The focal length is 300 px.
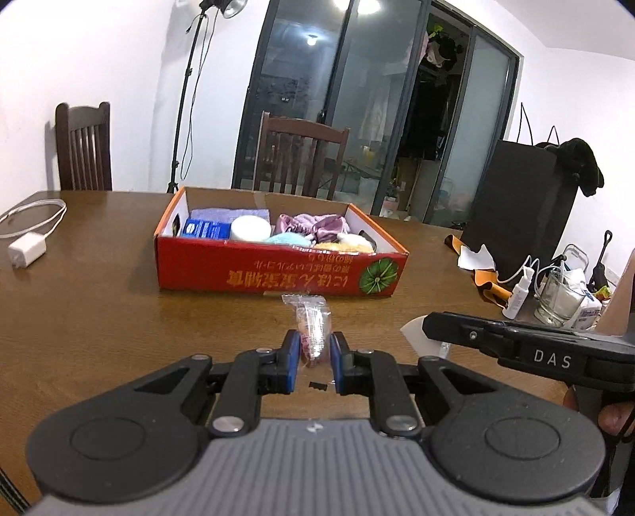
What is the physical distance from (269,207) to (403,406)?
0.500 meters

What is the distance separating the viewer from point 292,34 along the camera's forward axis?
1576 mm

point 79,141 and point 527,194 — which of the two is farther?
point 79,141

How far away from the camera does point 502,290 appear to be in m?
0.475

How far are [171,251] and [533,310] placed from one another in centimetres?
63.9

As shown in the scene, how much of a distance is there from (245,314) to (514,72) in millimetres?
3211

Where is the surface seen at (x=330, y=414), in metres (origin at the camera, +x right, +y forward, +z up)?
(0.012, 0.228, -0.125)

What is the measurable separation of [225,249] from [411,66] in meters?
2.291

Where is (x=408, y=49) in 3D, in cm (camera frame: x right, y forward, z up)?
(71.1, 177.1, 168.4)

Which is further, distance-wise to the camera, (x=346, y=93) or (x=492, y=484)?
(x=346, y=93)

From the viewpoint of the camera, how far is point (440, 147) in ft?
9.933

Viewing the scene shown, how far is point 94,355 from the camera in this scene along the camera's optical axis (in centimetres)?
20.9

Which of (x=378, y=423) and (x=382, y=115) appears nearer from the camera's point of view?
(x=378, y=423)

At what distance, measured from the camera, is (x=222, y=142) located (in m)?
1.740

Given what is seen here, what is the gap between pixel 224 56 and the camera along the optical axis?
1.447 metres

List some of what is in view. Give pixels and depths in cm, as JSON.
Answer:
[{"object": "white round puff", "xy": [251, 228], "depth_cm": 42.4}, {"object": "red cardboard box", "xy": [278, 274], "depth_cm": 34.9}]

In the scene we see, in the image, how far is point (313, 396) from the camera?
0.242 meters

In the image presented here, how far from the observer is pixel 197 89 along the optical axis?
4.935 feet
